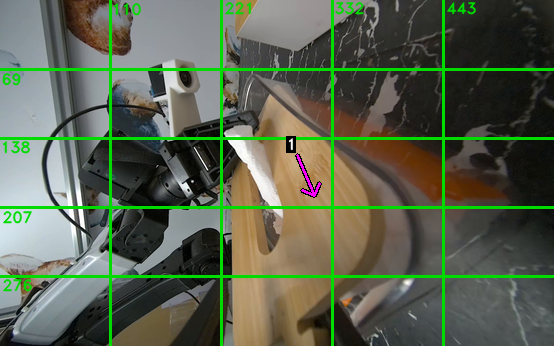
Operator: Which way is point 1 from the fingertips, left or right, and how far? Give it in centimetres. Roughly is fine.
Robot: right 2
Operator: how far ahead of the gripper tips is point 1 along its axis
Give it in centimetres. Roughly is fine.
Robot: 1
